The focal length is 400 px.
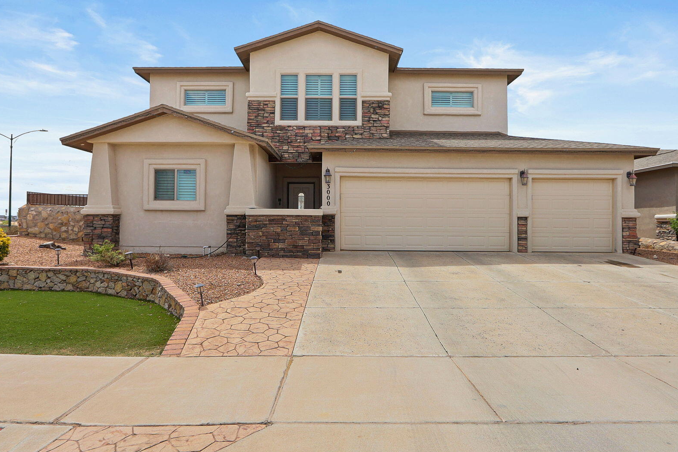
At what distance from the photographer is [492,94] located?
16.0 meters

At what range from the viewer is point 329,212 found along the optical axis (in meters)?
12.5

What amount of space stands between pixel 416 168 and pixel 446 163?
1.01m

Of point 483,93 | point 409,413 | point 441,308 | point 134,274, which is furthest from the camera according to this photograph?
point 483,93

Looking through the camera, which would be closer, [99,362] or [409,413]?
[409,413]

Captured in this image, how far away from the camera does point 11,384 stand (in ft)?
13.9

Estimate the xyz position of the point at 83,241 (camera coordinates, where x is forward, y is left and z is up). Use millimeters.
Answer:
(13797, 8773, -514)

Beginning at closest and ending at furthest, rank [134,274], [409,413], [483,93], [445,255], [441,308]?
[409,413] → [441,308] → [134,274] → [445,255] → [483,93]

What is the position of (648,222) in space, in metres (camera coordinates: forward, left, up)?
(16.68, -12.65, 0.17)

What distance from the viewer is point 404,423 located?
3.57 meters

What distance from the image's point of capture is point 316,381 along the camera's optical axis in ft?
14.3

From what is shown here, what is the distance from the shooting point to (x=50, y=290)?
9.50 metres

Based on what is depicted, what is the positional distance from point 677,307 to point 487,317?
3562 millimetres

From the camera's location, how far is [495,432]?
136 inches

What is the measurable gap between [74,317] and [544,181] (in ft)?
42.8

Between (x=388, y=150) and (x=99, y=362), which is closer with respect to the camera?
(x=99, y=362)

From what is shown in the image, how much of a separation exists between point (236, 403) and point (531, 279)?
7434 millimetres

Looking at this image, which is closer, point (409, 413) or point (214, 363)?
point (409, 413)

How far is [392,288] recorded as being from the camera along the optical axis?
8183 mm

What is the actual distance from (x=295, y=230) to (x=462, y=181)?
5662mm

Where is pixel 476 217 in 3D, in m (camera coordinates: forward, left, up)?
(12.94, -4.37, 0.30)

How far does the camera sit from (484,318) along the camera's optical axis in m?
6.48

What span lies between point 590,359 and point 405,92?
1313cm
